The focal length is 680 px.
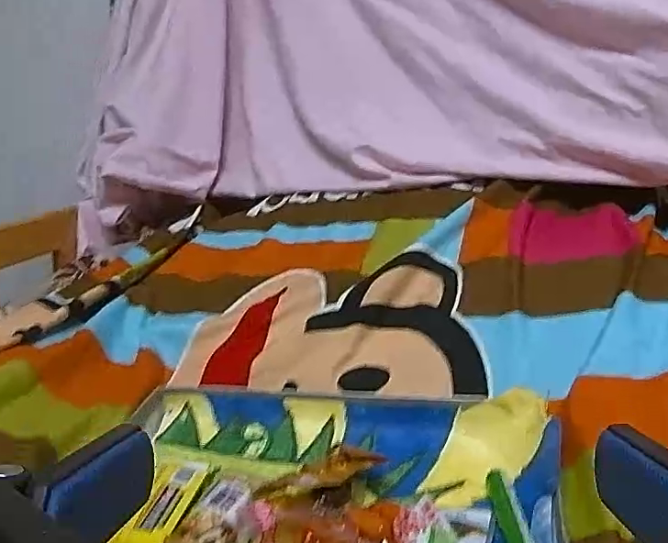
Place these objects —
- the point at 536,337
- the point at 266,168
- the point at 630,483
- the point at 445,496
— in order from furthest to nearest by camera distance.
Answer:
the point at 266,168 > the point at 536,337 > the point at 445,496 > the point at 630,483

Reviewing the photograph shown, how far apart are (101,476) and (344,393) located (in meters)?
0.490

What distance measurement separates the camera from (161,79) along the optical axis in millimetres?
994

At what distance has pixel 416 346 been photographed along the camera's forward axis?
637mm

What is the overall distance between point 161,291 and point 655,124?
578mm

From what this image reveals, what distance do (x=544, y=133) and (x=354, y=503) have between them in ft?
1.528

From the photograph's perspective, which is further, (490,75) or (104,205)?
(104,205)

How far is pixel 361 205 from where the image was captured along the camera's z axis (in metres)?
0.805

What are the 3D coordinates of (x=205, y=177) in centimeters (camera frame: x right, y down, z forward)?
(-18.9, -13.7, 98.6)

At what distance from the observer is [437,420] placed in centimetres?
56.7

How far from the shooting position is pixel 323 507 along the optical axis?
44.5 centimetres

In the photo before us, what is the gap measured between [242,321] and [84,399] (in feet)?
0.583

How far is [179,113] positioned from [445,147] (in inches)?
16.61

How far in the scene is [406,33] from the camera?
0.844 metres

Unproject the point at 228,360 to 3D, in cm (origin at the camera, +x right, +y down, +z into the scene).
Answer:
(-10.2, 8.6, 65.5)

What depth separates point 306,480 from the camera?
1.530ft

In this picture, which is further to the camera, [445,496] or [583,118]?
[583,118]

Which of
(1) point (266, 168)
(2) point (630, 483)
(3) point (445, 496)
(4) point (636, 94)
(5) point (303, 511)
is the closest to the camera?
(2) point (630, 483)

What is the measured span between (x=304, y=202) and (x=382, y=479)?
1.364ft

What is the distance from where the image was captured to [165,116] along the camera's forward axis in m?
0.978

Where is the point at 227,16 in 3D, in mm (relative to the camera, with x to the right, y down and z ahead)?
(-173, -404, 1029)

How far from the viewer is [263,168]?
94.8 cm

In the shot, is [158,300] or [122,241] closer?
[158,300]
